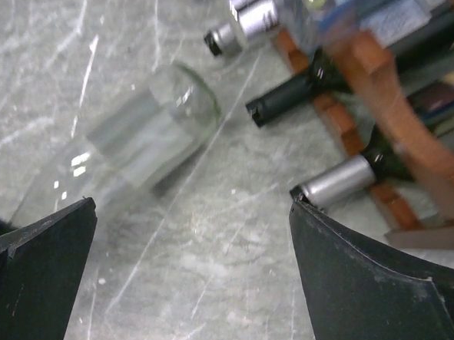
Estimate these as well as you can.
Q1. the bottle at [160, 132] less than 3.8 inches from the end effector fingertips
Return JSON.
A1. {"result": false}

